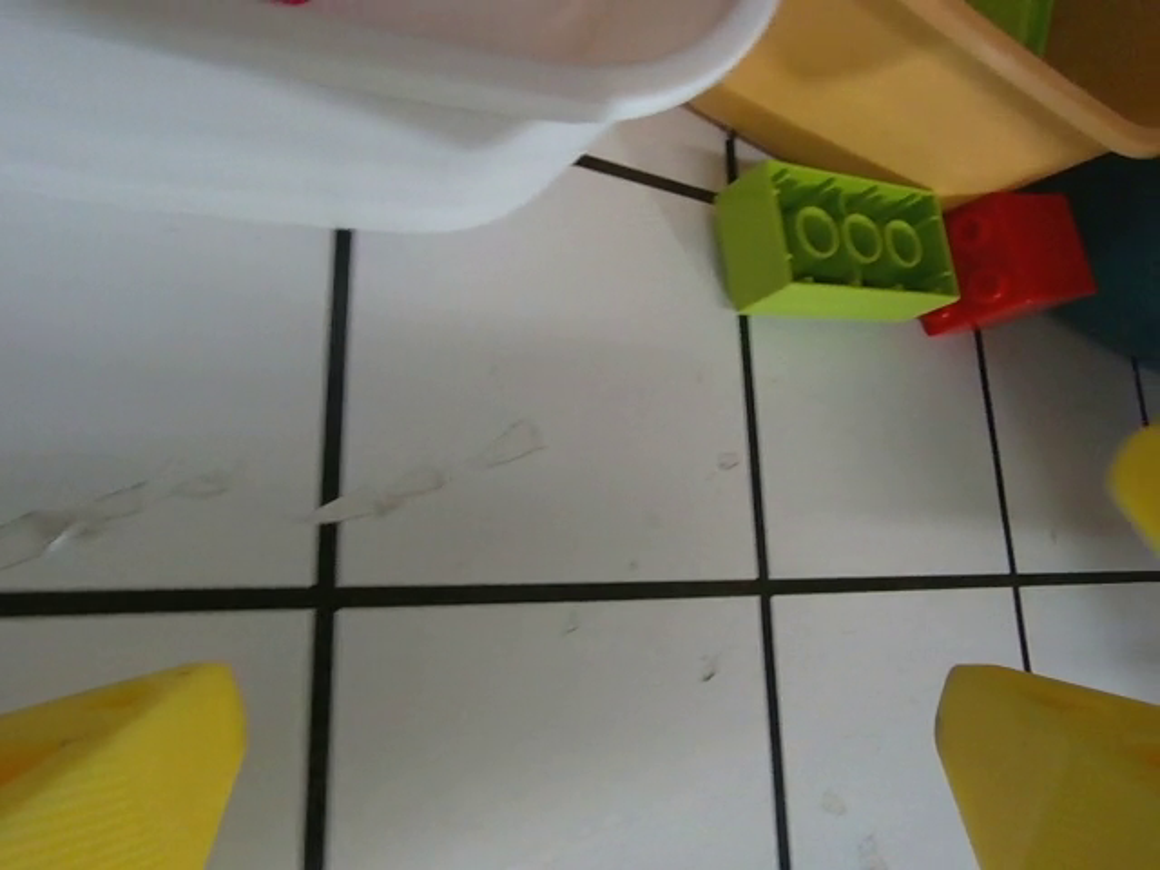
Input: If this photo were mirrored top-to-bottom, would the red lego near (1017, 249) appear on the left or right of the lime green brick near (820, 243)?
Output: right
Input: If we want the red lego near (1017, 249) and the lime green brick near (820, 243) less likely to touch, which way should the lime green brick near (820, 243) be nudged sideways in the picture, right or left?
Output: left
